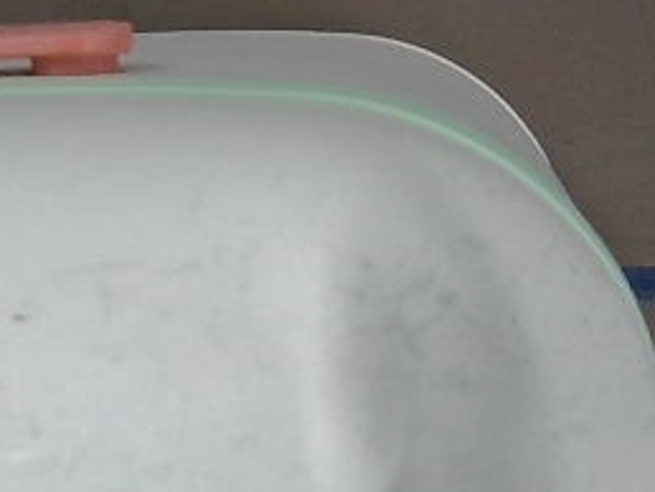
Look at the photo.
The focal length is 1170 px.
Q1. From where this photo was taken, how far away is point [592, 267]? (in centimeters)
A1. 16.3 centimeters.

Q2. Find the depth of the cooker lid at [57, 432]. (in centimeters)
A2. 16.3 centimeters.

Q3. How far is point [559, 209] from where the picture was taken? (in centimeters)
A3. 16.4 centimeters.

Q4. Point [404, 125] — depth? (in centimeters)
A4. 16.0 centimeters.

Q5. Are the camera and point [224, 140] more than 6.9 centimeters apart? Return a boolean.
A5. True

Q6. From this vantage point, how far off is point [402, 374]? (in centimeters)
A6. 15.8 centimeters.

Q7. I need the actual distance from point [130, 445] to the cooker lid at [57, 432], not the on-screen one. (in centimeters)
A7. 1.0 centimeters.

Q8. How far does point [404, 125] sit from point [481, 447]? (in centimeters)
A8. 4.5 centimeters.

